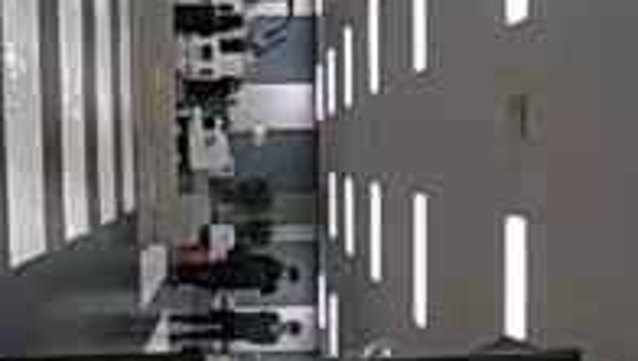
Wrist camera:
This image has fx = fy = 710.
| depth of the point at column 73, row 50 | 425 centimeters |
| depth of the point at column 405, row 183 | 743 centimeters |
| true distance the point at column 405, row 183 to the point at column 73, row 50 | 407 centimeters |
